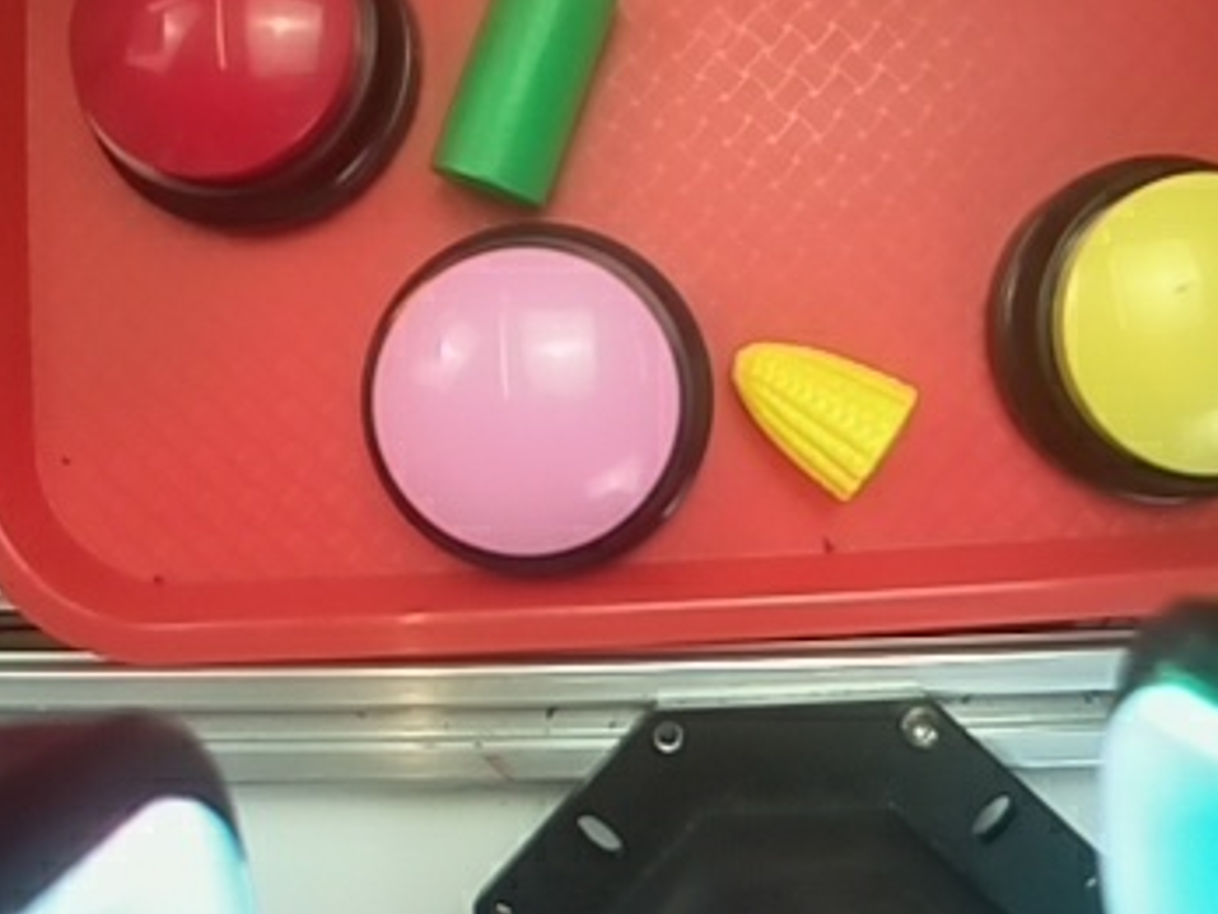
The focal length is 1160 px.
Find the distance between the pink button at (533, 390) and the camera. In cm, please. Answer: Approx. 27 cm
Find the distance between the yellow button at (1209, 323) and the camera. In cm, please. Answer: Approx. 28 cm
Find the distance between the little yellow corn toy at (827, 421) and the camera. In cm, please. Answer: Approx. 29 cm
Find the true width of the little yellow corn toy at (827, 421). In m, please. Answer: Approx. 0.03 m
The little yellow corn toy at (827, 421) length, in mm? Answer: Approx. 46 mm
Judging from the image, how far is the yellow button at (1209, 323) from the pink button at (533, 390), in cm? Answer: Approx. 16 cm
